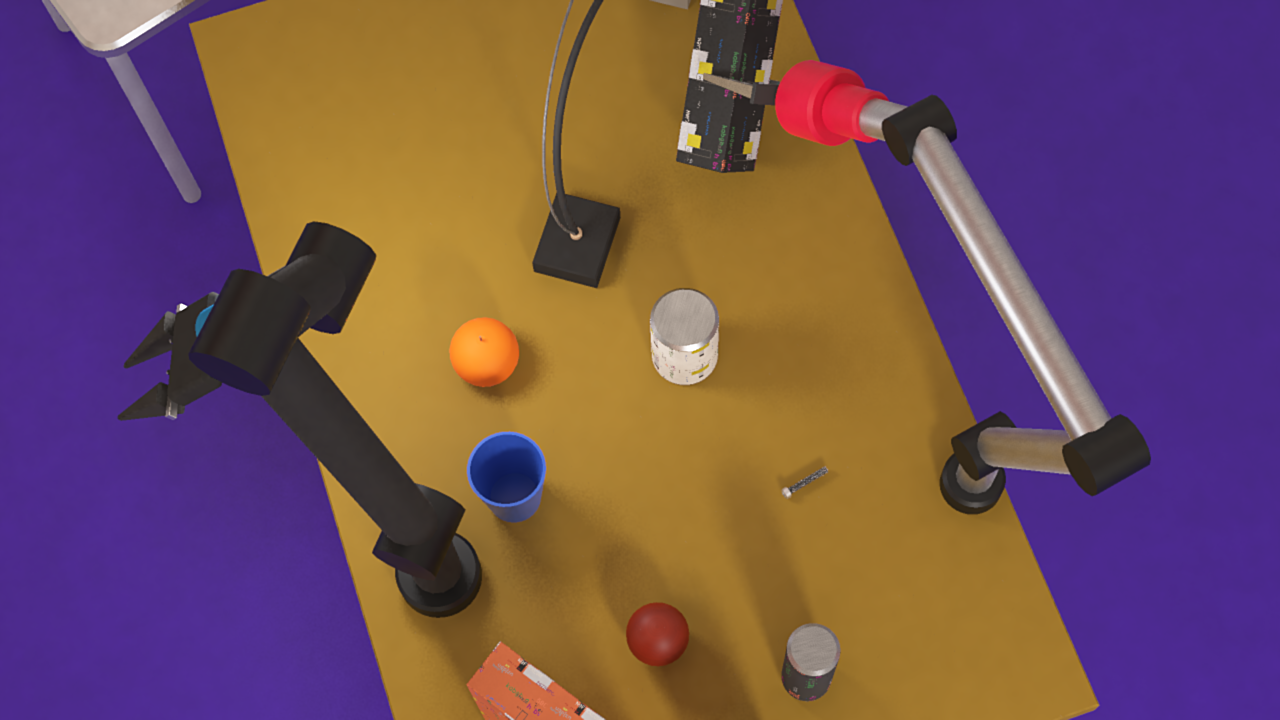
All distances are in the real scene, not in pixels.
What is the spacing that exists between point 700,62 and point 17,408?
1.244 metres

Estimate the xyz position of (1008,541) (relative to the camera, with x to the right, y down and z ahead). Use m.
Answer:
(0.398, 0.196, 2.062)

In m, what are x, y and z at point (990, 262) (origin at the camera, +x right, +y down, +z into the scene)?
(0.328, -0.091, 1.783)

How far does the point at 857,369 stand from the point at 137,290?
123.3 cm

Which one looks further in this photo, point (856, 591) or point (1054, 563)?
point (1054, 563)

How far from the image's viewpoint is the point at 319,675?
2.636 m

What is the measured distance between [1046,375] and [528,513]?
2.025ft

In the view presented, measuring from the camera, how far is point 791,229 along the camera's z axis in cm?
220.4

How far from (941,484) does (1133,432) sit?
0.437m

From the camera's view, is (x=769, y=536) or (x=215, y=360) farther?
(x=769, y=536)

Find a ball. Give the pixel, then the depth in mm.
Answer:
[657,634], 1967 mm

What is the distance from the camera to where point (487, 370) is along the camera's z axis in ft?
6.849

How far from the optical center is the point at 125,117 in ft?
9.727

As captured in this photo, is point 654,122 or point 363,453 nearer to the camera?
point 363,453

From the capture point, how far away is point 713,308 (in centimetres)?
205.1

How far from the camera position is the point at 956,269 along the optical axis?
2.835 metres

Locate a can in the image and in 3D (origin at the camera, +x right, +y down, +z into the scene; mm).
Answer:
[684,336], at (48, -25, 2040)

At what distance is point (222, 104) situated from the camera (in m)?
2.283

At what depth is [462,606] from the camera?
80.01 inches
